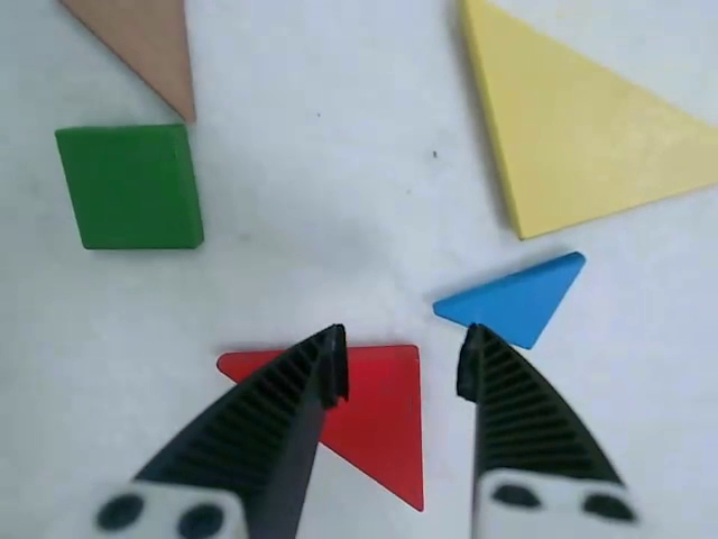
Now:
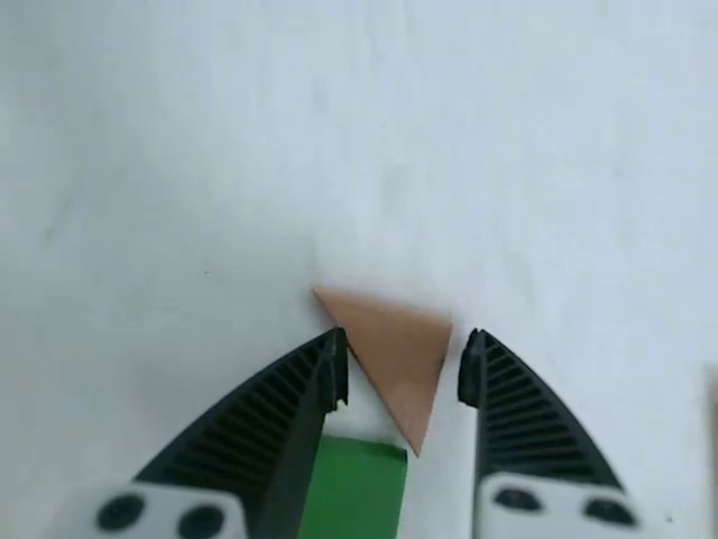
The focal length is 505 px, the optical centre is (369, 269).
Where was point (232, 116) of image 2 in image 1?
out of view
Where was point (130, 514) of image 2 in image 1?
on the gripper
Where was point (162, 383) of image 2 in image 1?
out of view
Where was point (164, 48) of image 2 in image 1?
out of view
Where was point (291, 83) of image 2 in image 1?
out of view
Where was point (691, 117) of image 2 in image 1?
out of view
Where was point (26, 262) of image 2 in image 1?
out of view
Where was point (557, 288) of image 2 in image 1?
out of view
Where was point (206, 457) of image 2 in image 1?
on the gripper
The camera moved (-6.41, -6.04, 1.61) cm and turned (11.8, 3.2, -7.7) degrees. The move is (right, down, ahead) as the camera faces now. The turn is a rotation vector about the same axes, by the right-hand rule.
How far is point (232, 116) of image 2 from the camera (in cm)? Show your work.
Same point in image 1: out of view, so can't triangulate
Depth by eye ≈ 12.1 cm
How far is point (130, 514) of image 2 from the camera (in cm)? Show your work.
Same point in image 1: it moves with the camera, so can't triangulate
Depth by eye ≈ 7.3 cm
